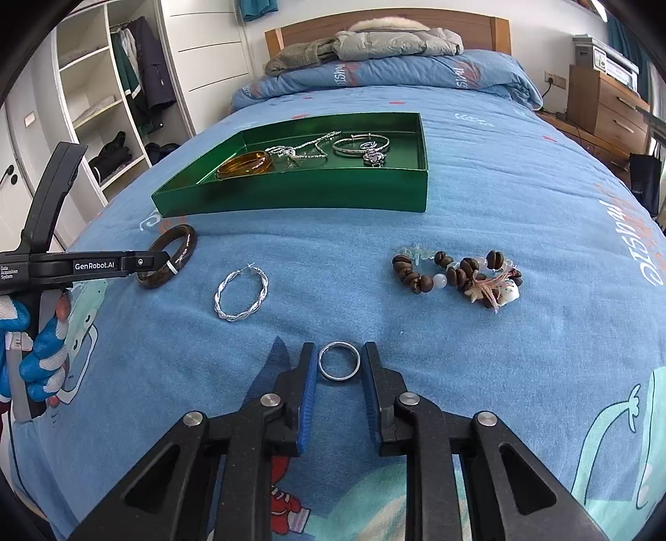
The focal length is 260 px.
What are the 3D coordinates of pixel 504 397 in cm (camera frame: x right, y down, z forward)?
(7.4, 5.1, 9.0)

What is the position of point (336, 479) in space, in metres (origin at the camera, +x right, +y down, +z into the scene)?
(-0.001, 0.078, 0.081)

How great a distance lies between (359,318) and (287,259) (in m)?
0.065

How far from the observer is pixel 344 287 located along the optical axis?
0.142 metres

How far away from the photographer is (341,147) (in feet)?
0.970

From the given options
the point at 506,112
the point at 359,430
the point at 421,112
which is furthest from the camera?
the point at 506,112

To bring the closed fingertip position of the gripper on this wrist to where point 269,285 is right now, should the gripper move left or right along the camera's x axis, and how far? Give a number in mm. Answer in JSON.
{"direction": "left", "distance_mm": 44}

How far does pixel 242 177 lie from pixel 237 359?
0.151 metres

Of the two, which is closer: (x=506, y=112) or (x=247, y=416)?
(x=247, y=416)

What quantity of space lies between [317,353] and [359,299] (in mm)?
37

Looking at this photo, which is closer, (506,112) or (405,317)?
(405,317)

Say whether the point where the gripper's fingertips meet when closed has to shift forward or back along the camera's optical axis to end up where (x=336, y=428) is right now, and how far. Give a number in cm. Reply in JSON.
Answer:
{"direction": "back", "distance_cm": 3.4}

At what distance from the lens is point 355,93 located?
2.343 feet

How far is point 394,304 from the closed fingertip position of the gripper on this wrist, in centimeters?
3.8

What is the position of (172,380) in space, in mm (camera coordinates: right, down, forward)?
(-97, 57, 119)

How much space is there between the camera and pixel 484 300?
121 millimetres

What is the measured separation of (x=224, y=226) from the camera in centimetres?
20.8

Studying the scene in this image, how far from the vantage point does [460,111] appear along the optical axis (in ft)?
1.492

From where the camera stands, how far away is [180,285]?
170 mm

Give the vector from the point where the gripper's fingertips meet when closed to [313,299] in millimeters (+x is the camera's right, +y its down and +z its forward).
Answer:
(-15, -28, 11)

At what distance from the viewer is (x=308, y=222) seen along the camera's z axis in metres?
0.189

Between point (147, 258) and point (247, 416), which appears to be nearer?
point (247, 416)

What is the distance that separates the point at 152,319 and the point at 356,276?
0.153m

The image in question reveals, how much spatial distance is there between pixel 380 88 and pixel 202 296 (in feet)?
3.488

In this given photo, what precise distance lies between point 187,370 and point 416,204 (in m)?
0.187

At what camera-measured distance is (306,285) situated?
147 mm

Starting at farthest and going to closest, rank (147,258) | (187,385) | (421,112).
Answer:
(421,112) > (147,258) > (187,385)
